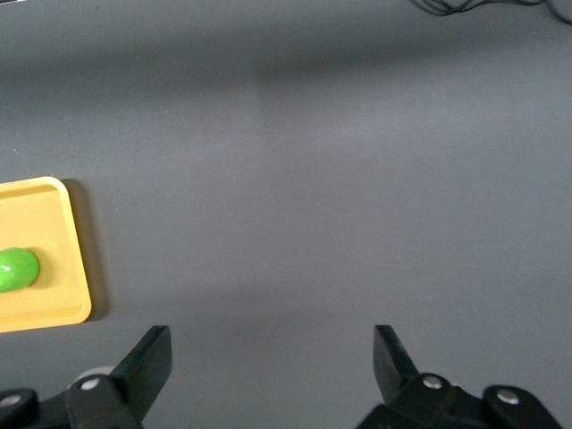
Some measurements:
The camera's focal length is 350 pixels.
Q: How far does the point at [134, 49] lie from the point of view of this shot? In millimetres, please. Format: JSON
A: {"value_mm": 579}
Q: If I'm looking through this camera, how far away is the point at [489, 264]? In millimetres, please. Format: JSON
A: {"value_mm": 566}
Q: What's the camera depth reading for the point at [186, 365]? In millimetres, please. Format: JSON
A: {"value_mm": 637}
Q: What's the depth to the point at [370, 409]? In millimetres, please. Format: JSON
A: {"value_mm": 615}
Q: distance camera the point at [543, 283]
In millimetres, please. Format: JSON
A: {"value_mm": 561}
